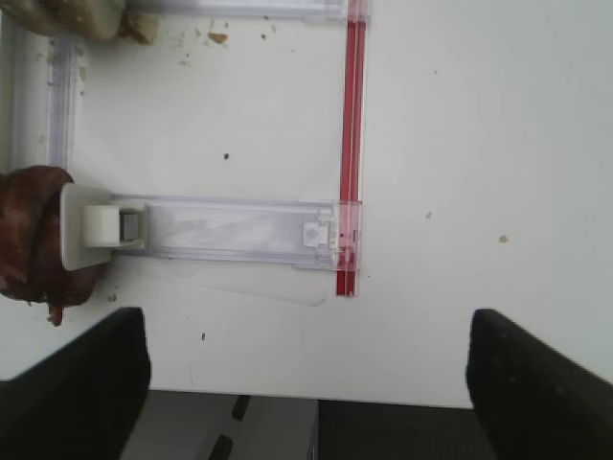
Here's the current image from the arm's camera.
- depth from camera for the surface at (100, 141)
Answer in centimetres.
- 26.3 cm
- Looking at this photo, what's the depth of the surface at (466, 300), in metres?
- 0.259 m
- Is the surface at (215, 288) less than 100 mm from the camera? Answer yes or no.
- no
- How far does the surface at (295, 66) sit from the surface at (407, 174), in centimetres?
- 8.7 cm
